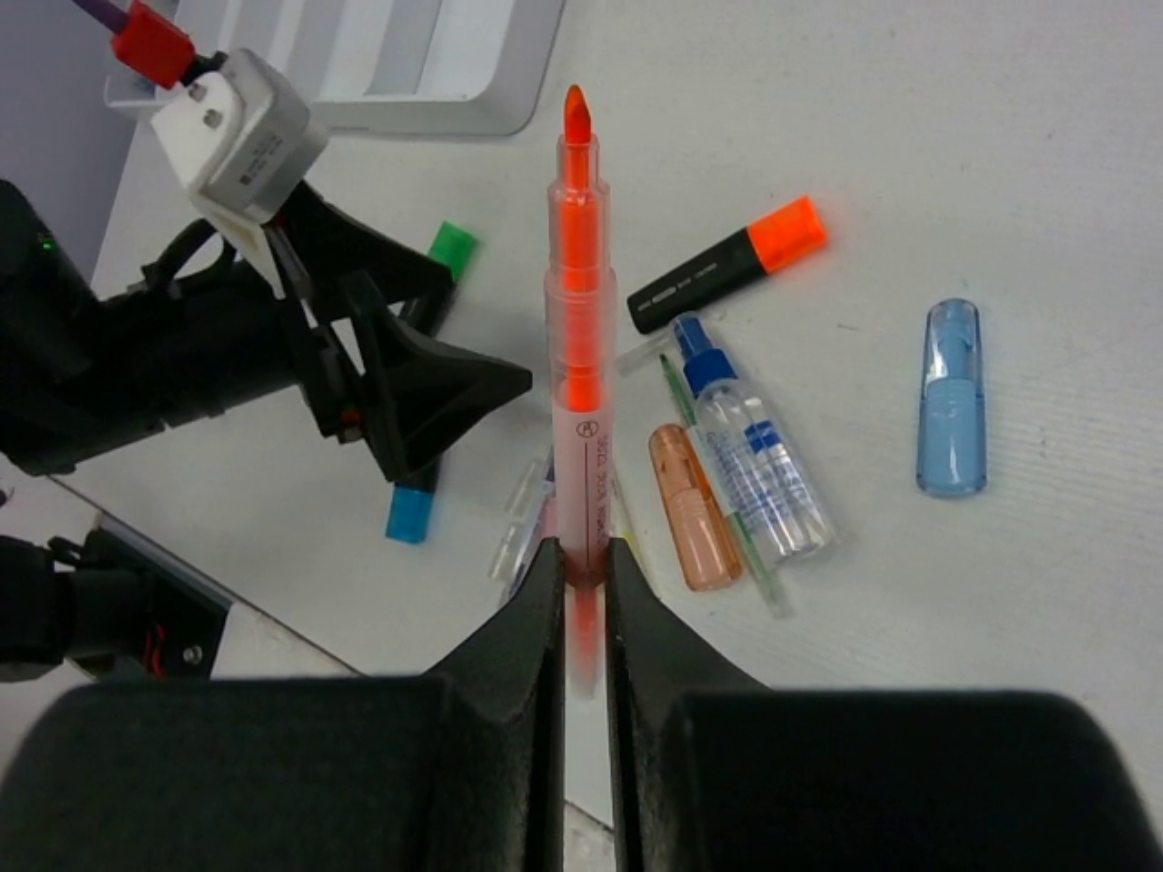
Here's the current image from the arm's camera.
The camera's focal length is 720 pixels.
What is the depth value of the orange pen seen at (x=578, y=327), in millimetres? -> 101
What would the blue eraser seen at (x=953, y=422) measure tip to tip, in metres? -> 0.087
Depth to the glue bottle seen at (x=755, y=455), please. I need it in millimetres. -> 330
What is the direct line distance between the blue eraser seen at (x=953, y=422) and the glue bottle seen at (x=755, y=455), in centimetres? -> 8.4
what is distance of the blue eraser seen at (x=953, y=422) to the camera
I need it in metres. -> 0.299
